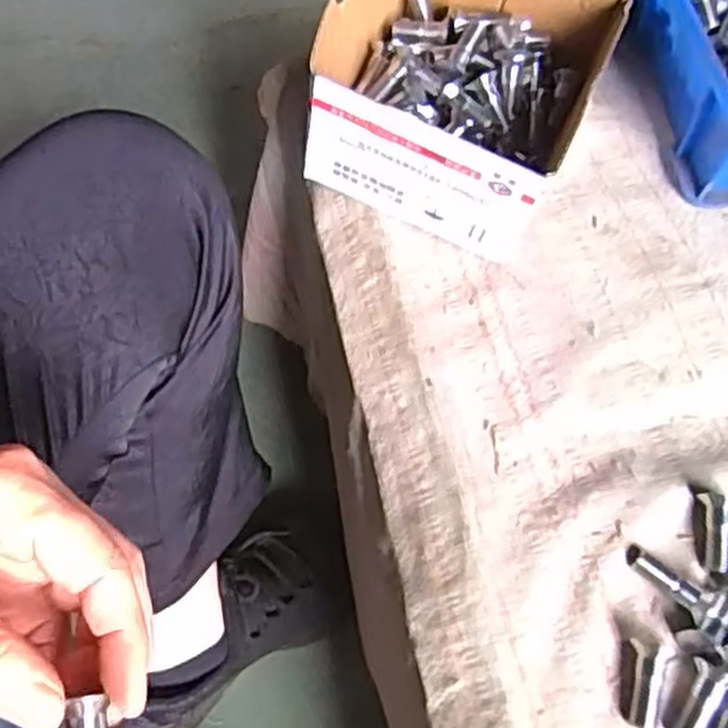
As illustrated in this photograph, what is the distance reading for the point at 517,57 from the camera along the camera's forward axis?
0.444 metres

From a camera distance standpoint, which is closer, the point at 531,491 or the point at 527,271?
the point at 531,491

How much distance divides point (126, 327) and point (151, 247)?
3.9 centimetres

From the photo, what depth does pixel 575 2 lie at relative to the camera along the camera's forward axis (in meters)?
0.459

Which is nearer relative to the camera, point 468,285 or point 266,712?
point 468,285

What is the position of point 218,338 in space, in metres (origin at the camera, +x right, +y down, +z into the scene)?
(-0.076, -0.014, 0.416)

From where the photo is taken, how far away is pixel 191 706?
0.568 m

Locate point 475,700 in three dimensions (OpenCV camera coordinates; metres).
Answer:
(0.047, 0.145, 0.370)

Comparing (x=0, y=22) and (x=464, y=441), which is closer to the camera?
(x=464, y=441)

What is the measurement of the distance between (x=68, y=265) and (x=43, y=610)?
0.502 feet

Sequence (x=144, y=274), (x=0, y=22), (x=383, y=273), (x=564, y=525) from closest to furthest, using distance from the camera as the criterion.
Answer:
(x=144, y=274) < (x=564, y=525) < (x=383, y=273) < (x=0, y=22)

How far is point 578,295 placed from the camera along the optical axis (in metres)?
0.456

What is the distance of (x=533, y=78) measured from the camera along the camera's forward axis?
0.467 meters

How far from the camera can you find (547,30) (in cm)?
48.0

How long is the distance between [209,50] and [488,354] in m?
0.671

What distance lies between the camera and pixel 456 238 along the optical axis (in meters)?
0.460

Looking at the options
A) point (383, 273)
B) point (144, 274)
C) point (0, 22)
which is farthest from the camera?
point (0, 22)

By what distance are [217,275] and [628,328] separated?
8.74 inches

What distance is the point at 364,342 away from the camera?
1.447 ft

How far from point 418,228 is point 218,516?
8.61 inches

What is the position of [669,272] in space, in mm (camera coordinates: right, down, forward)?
(170, -53, 467)

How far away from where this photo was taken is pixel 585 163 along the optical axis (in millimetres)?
503

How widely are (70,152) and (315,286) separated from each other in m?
0.277
